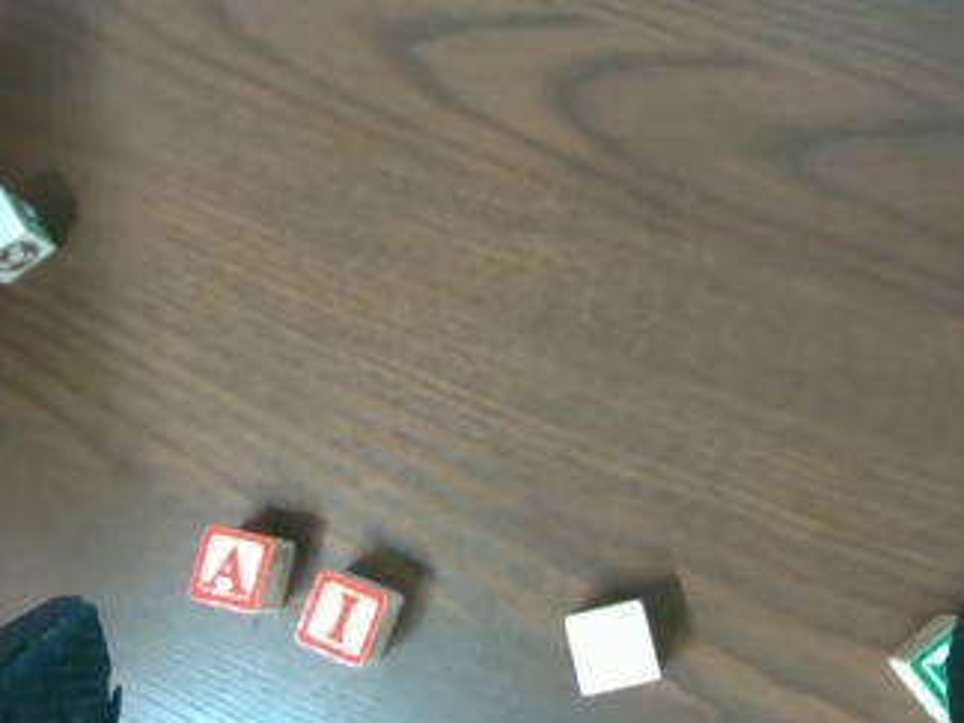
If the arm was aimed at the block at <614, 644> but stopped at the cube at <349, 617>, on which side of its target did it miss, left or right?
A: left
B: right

A

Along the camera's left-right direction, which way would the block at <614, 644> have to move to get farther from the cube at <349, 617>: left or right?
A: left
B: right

B

